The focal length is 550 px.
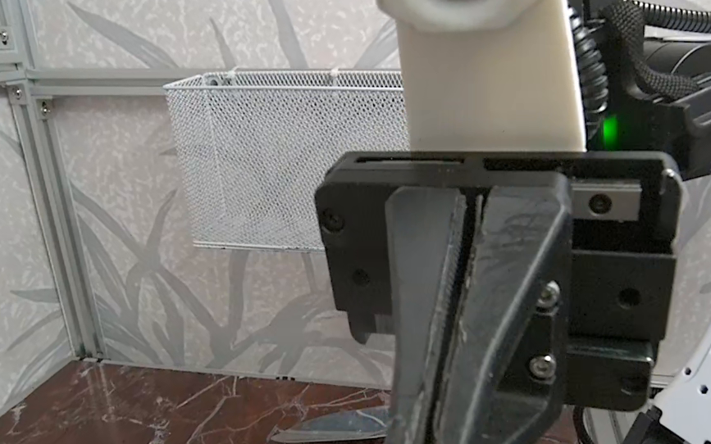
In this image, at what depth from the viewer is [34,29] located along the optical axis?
30.69 inches

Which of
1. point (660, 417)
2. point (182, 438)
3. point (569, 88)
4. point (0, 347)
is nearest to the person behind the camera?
point (569, 88)

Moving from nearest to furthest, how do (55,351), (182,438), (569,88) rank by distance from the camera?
1. (569,88)
2. (182,438)
3. (55,351)

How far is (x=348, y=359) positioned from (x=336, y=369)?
26mm

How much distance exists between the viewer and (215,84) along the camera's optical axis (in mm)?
699

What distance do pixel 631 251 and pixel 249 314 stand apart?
2.396 feet

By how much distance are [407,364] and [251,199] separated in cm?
64.4

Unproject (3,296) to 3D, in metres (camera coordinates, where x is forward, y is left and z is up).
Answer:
(0.779, 0.461, -0.096)

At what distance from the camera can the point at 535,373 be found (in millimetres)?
142

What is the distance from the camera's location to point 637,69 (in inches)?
8.72

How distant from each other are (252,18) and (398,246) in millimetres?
633

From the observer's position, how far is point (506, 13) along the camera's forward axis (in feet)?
0.400

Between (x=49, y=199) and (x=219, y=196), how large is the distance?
26.1 centimetres

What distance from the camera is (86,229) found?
850 mm

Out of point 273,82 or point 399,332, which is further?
point 273,82

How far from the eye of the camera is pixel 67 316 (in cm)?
87.2

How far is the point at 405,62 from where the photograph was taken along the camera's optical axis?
0.153 metres

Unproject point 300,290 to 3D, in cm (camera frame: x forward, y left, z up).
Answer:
(80.0, 7.4, -9.4)

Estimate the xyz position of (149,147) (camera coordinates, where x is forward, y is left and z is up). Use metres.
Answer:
(0.791, 0.274, 0.092)

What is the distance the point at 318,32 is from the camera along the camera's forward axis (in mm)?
693

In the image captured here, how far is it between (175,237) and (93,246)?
132mm

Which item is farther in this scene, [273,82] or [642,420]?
[273,82]

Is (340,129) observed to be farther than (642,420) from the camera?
Yes
